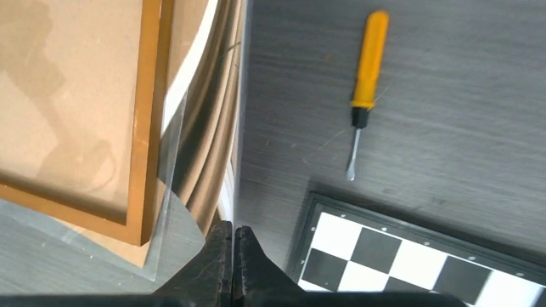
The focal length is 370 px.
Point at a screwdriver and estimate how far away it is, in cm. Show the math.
Pixel: (377, 21)
Opposite edges: (348, 179), (380, 10)
Size in pixels = sqrt((380 - 348)^2 + (179 - 10)^2) = 172 px
Real size ≈ 13.9 cm
Depth = focal length * real size / size in pixels = 370 * 13.9 / 172 = 29.9 cm
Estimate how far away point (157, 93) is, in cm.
35.1
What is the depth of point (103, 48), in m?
0.379
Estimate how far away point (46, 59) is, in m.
0.406
